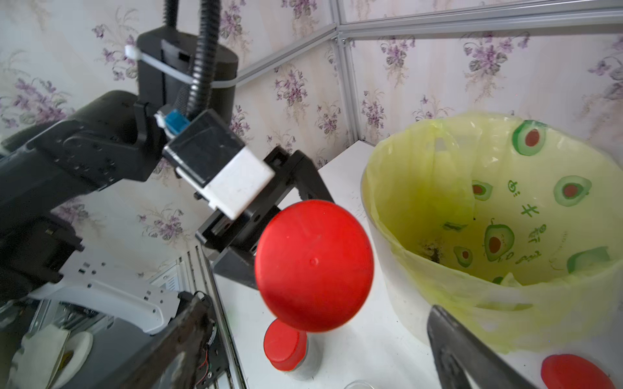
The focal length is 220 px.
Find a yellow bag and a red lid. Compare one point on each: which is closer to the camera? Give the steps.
Yellow bag: at (492, 197), depth ≈ 36.2 cm
Red lid: at (314, 260), depth ≈ 11.6 cm
Compare the depths: 11.6 < 36.2
Answer: red lid
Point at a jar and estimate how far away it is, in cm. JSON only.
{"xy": [290, 347], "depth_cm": 34.9}
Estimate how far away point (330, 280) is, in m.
0.114
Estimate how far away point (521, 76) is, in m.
0.437
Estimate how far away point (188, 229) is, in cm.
73.5
